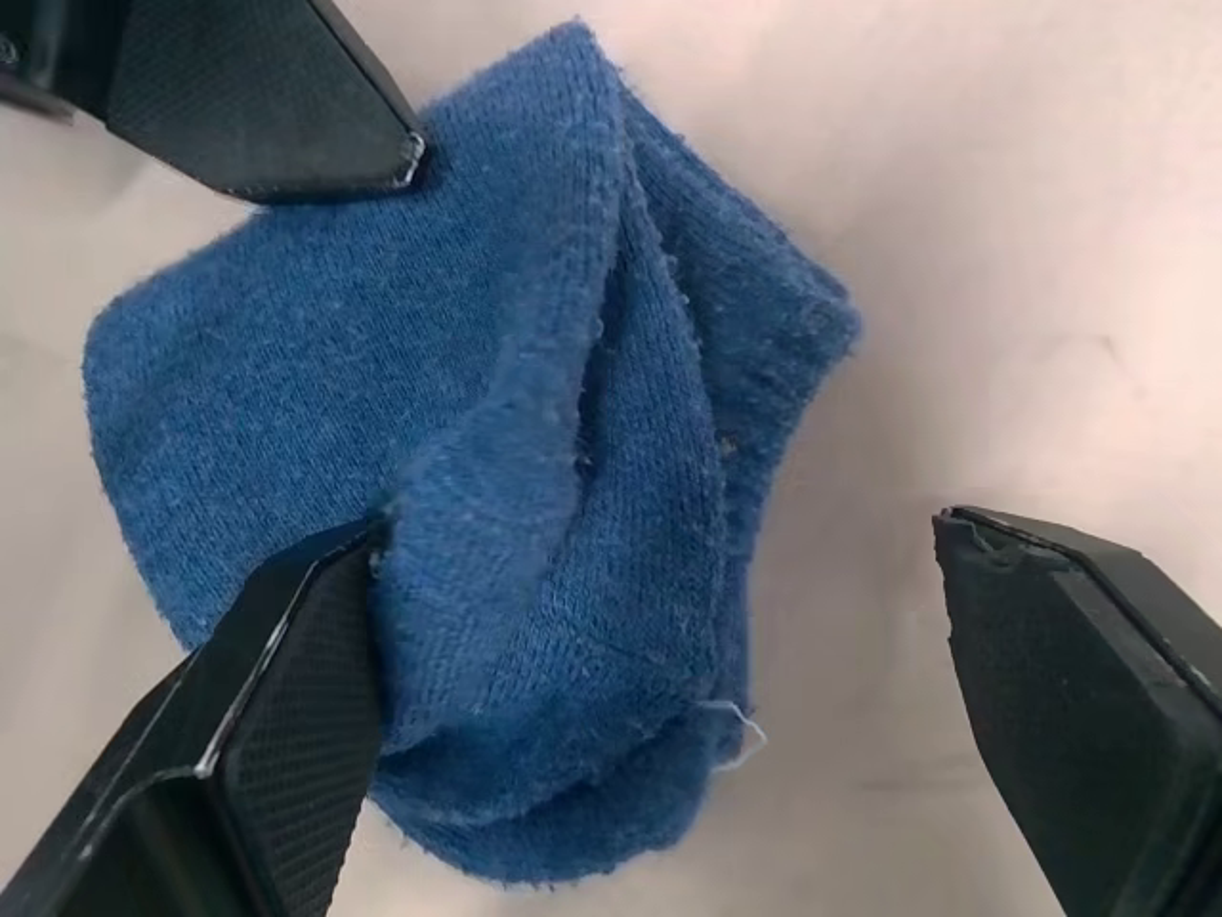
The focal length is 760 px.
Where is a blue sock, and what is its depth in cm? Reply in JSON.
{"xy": [518, 553], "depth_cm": 8.3}
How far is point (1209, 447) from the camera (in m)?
0.102
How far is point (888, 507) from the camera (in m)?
0.106
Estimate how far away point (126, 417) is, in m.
0.109
